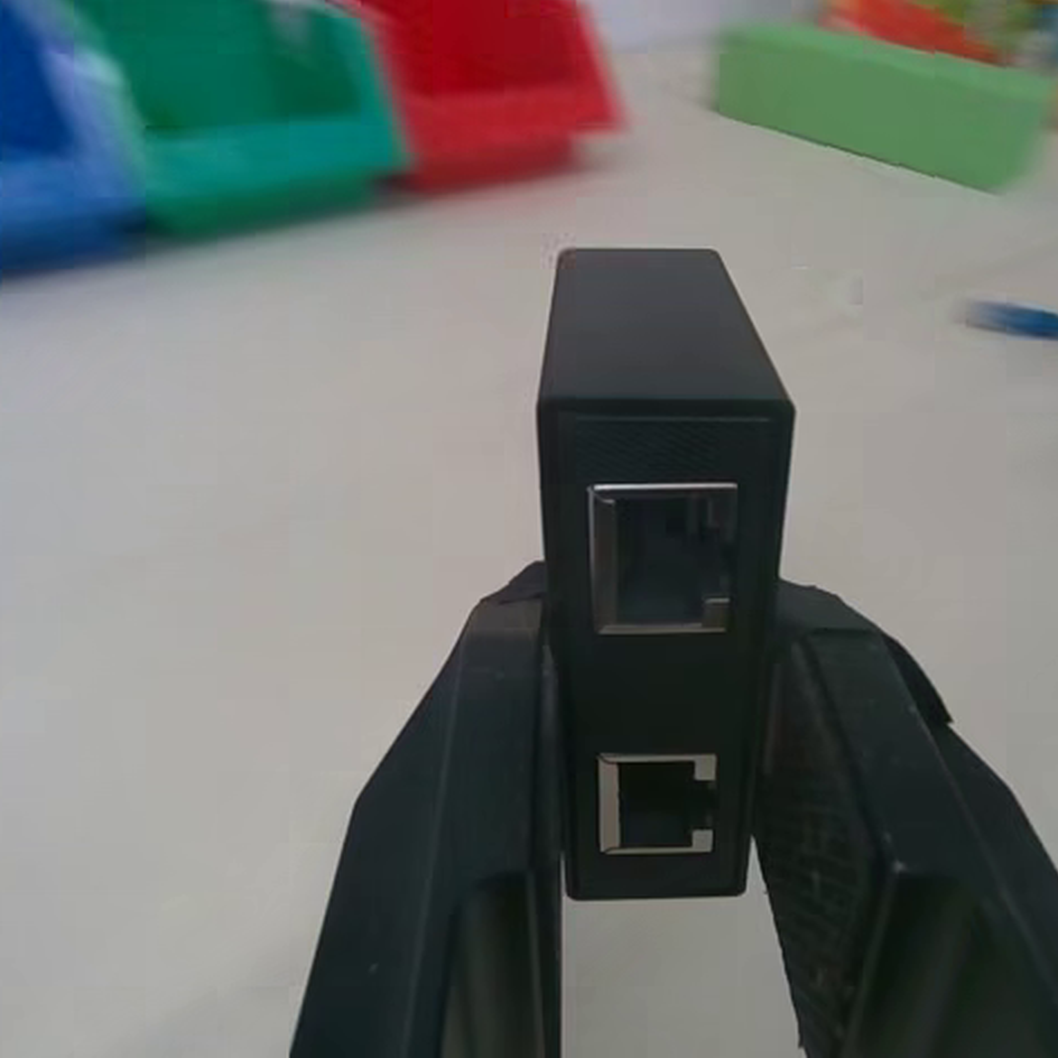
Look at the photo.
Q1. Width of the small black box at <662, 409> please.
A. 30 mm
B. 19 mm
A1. B

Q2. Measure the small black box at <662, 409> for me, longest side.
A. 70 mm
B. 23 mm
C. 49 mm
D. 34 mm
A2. A

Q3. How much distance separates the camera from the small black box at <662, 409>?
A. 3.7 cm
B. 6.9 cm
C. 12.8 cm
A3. B

